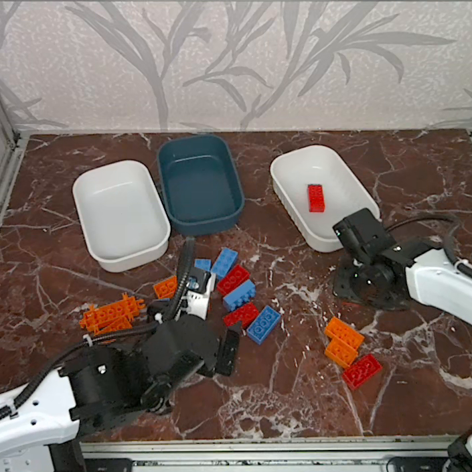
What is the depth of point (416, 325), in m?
0.920
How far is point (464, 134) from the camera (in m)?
1.242
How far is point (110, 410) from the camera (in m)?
0.520
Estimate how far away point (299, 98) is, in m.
1.197
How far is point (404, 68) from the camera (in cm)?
113.8
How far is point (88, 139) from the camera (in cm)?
122.2
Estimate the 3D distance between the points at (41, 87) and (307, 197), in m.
0.672
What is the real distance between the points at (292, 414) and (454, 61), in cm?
83.1
